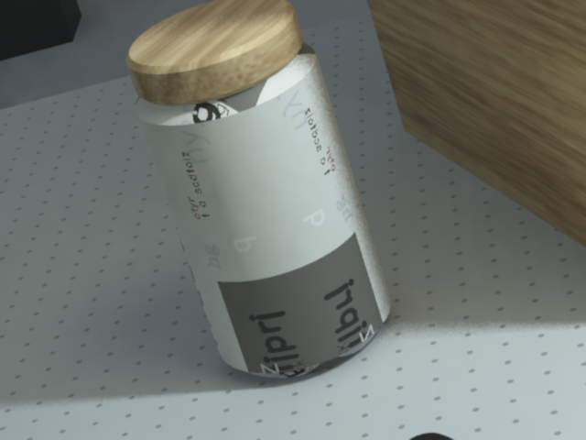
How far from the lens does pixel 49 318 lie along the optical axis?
0.827 m

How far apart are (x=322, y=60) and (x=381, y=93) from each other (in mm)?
69

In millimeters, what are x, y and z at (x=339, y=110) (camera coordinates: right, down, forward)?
(21, -51, 935)

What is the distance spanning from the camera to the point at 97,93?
1049 millimetres

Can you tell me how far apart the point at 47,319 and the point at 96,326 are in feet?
0.096

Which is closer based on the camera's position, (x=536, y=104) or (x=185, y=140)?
(x=185, y=140)

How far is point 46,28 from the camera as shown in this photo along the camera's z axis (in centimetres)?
391.8

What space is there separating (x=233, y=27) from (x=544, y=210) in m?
0.155

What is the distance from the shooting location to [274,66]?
0.679m

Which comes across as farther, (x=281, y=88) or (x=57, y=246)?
(x=57, y=246)

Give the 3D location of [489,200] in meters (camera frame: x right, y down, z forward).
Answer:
(0.078, -0.008, 0.807)

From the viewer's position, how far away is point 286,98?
68.1cm

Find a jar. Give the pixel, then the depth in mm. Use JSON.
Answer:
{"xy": [258, 186], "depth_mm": 687}

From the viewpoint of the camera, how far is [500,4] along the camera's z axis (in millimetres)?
728

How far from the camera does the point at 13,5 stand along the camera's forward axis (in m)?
3.899

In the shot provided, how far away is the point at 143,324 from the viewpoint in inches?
31.39

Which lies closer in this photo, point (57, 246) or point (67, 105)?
point (57, 246)

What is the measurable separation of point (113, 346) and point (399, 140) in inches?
6.83
